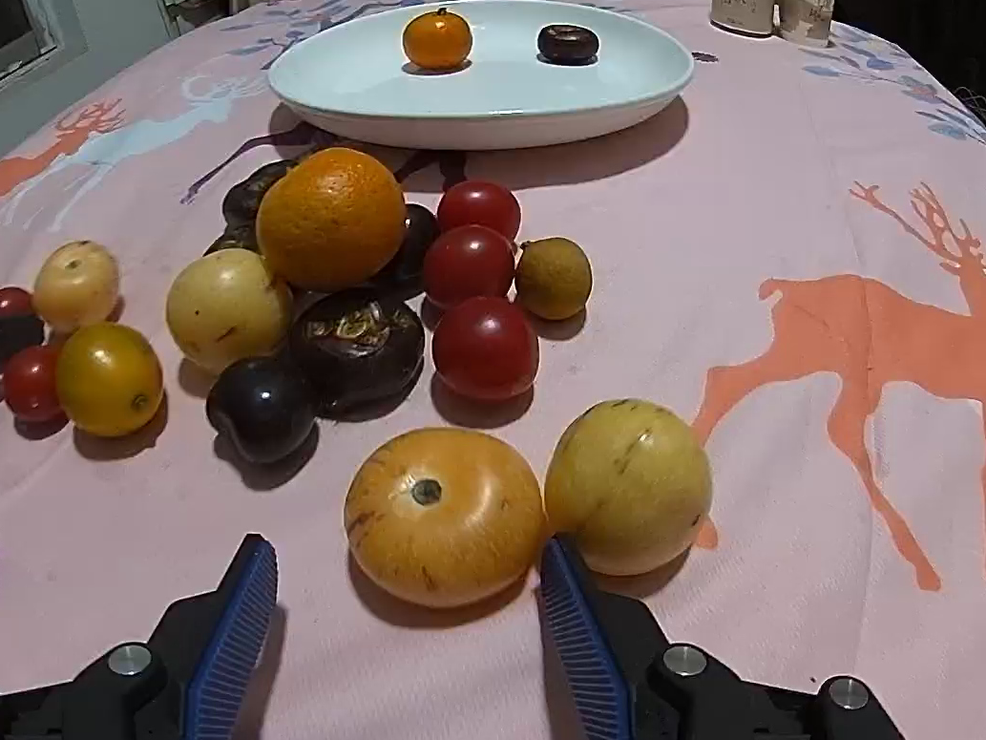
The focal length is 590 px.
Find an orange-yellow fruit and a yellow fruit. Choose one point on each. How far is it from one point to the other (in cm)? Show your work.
Orange-yellow fruit: pixel (443, 515), depth ≈ 11.8 cm
Yellow fruit: pixel (628, 486), depth ≈ 11.0 cm
Offset across the image ≈ 3.7 cm
Depth offset = 11.8 − 11.0 = 0.8 cm
Total distance = √(offset across the image² + depth offset²) = √(3.7² + 0.8²) = 3.8 cm
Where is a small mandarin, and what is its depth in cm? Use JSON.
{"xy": [436, 37], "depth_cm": 32.6}
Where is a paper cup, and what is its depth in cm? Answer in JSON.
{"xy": [807, 2], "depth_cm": 37.0}
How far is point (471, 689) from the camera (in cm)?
11.7
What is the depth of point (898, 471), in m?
0.131
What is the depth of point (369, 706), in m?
0.117
